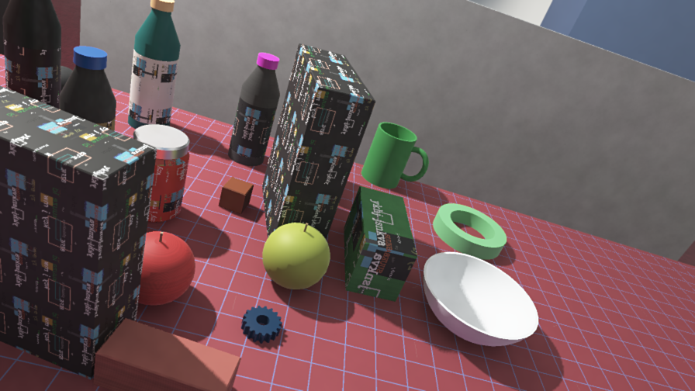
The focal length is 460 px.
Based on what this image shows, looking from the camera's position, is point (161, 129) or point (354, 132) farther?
point (161, 129)

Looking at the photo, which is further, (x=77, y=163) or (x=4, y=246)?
(x=4, y=246)

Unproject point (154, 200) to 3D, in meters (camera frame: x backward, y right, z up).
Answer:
(-0.517, -0.215, -0.006)

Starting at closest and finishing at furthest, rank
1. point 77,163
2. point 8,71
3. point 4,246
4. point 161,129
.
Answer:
point 77,163 < point 4,246 < point 161,129 < point 8,71

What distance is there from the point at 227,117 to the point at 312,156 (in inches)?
28.60

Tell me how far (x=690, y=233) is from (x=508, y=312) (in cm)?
101.8

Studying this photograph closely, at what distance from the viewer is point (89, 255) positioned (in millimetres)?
302

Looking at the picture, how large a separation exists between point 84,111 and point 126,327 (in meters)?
0.241

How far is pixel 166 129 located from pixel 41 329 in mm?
251

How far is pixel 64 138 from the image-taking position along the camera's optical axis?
0.295 m

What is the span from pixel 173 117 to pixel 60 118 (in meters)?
0.484

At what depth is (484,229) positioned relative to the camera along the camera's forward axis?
2.507 ft

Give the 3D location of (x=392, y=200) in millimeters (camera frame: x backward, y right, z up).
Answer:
(-613, 59, -7)

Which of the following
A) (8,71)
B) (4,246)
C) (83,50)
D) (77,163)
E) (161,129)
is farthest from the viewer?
(8,71)

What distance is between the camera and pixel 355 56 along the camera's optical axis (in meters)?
1.070

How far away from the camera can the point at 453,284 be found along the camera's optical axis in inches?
23.62

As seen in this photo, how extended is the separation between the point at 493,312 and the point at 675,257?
104.4 cm

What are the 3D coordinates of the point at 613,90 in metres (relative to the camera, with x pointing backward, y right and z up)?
(-1.087, 0.626, 0.247)

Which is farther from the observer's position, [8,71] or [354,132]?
[8,71]

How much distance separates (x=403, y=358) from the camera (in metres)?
0.482

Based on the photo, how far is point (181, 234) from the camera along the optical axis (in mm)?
537

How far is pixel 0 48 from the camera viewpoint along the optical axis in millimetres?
1430

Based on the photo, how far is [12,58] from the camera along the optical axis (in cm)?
56.5
